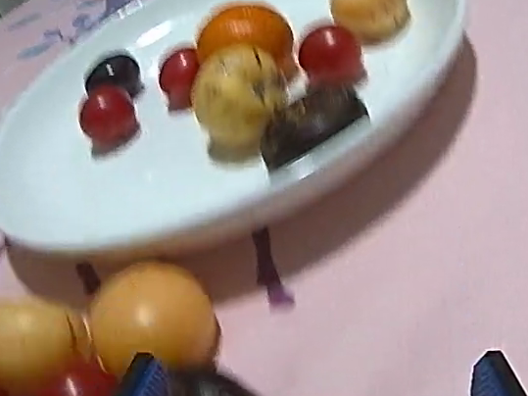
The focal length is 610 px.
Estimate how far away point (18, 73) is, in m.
0.468
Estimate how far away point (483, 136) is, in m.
0.231
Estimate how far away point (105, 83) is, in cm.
31.9
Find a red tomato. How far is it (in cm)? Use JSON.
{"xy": [331, 53], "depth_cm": 26.0}
